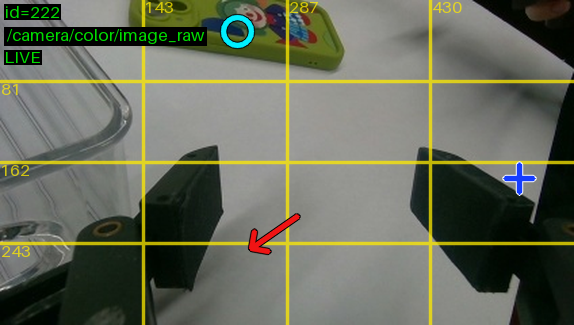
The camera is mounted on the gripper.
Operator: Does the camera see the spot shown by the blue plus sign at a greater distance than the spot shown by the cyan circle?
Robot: yes
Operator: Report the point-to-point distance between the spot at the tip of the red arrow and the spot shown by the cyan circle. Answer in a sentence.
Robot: Measured in 3D, the distance from the spot at the tip of the red arrow to the spot shown by the cyan circle is 14.9 cm.
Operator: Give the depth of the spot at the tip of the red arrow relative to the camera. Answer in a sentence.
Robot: The camera is separated from the spot at the tip of the red arrow by 13.3 cm.
